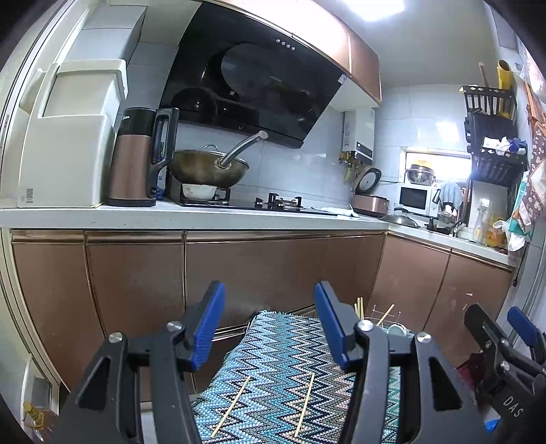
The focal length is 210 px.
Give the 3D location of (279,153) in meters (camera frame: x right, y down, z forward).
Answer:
(0.057, -0.486, 1.274)

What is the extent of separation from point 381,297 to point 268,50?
1.53 m

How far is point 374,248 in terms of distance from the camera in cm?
111.6

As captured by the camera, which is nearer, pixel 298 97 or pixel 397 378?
pixel 397 378

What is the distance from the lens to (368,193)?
1756 mm

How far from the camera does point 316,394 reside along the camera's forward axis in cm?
35.2

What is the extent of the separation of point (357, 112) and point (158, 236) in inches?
67.32

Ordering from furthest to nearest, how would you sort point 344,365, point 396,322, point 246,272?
point 396,322 > point 246,272 > point 344,365

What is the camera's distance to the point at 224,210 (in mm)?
580

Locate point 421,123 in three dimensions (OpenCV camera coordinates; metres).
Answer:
(1.347, -0.949, 1.329)

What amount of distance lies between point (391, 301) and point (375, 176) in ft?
3.53

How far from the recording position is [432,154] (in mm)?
1359

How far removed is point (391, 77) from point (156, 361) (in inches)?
90.60

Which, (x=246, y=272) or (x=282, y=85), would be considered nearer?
(x=246, y=272)

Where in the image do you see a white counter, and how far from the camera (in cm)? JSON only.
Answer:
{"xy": [191, 214], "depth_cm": 48.5}

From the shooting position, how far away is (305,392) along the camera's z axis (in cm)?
36.2

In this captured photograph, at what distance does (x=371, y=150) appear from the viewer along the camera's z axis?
1.64 metres

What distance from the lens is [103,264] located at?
376mm

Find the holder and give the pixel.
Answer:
[387,323]
